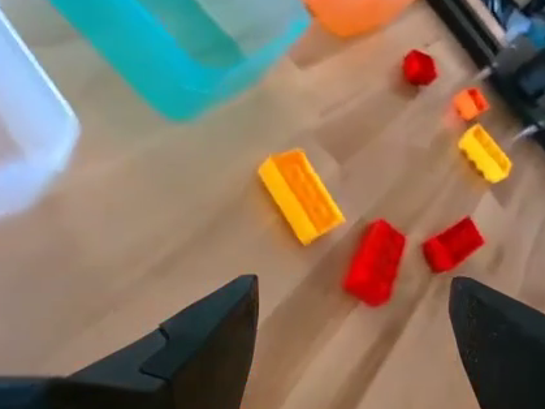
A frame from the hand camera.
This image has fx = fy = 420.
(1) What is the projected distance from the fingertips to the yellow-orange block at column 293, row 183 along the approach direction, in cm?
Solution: 20.2cm
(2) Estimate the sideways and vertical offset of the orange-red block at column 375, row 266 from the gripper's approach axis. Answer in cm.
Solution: right: 2.8cm, down: 8.3cm
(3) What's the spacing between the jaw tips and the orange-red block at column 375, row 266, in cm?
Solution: 21.0cm
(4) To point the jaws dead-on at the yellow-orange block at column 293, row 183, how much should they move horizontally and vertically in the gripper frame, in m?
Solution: left: 0.033m, down: 0.021m
